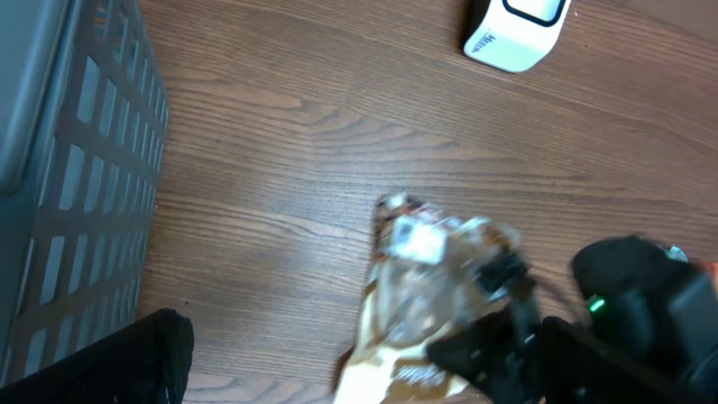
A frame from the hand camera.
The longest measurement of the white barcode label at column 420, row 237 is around 2.4in.
